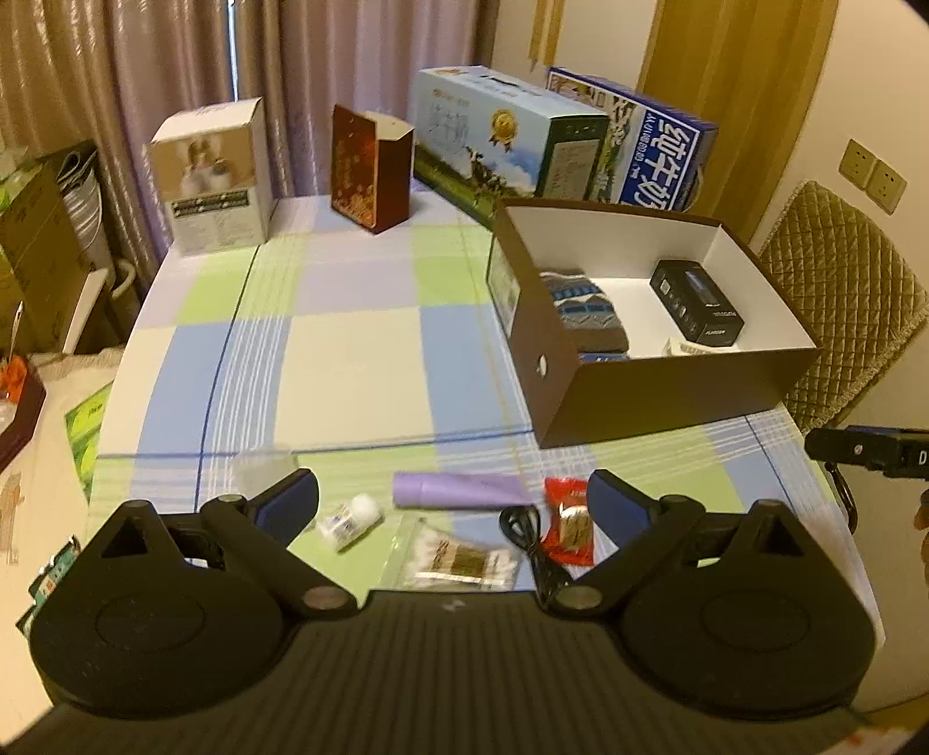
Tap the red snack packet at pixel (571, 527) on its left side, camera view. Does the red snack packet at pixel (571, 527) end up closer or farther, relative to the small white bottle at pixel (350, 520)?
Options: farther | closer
farther
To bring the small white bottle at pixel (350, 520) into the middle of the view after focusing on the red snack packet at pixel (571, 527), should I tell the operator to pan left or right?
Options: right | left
left
